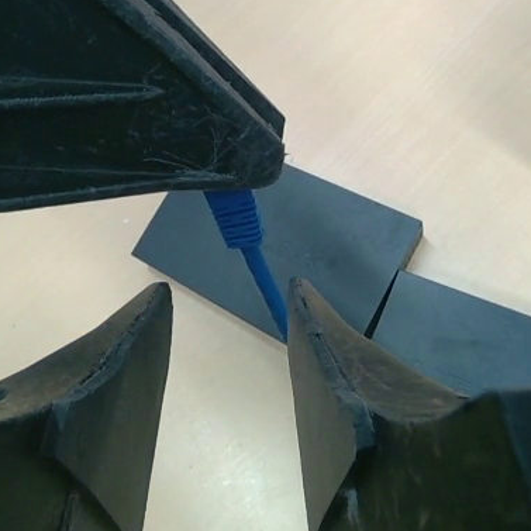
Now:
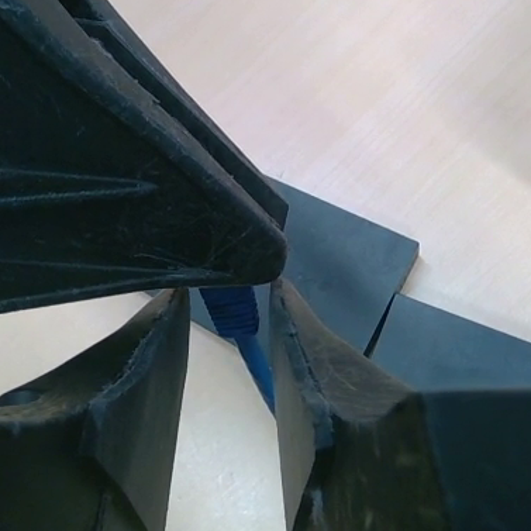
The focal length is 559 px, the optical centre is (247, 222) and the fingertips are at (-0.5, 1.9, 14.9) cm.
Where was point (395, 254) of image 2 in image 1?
[399, 233]
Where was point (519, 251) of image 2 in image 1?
[521, 230]
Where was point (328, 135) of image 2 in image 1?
[337, 121]
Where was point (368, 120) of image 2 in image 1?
[376, 105]
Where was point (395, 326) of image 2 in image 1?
[398, 301]
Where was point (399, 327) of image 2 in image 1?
[402, 302]
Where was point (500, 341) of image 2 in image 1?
[503, 316]
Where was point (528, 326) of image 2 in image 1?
[530, 302]
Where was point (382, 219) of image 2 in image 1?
[387, 200]
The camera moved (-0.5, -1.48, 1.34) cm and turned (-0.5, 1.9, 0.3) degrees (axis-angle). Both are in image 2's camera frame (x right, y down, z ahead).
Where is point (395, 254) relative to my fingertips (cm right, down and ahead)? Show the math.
Same point in image 1: (399, 233)
Lens distortion: small
Without the rotation = (399, 233) rotated by (0.5, -1.9, -0.3) degrees = (379, 227)
Disparity in y = 227 - 254 = -27 px
Pixels from centre = 227 - 222 = 5 px
Depth = (focal length * move down - pixels from centre * move ahead) / disparity = (559 * (-1.48) - 5 * 1.34) / (-27) = (-827.32 - 6.7) / (-27) = -834.02 / (-27) = 30.9 cm
Right of the camera = (x - centre x) * depth / focal length = (395 - 247) * 30.9 / 559 = 8.2 cm
Down from the camera = (y - centre y) * depth / focal length = (254 - 222) * 30.9 / 559 = 1.8 cm
From the fingertips = (right, down, depth) - fingertips = (8.2, 1.8, 30.9) - (-0.5, 1.9, 14.9) = (8.7, -0.1, 16.0) cm
If I closed now, would that point be between the fingertips? no
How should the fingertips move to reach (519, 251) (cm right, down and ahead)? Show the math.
Same point in image 1: (521, 230)
Lens distortion: small
Without the rotation = (521, 230) rotated by (0.5, -1.9, -0.3) degrees = (498, 224)
Disparity in y = 224 - 251 = -27 px
Pixels from centre = 224 - 222 = 2 px
Depth = (focal length * move down - pixels from centre * move ahead) / disparity = (559 * (-1.48) - 2 * 1.34) / (-27) = (-827.32 - 2.68) / (-27) = -830 / (-27) = 30.7 cm
Right of the camera = (x - centre x) * depth / focal length = (519 - 247) * 30.7 / 559 = 14.9 cm
Down from the camera = (y - centre y) * depth / focal length = (251 - 222) * 30.7 / 559 = 1.6 cm
From the fingertips = (right, down, depth) - fingertips = (14.9, 1.6, 30.7) - (-0.5, 1.9, 14.9) = (15.4, -0.3, 15.8) cm
If I closed now, would that point be between the fingertips? no
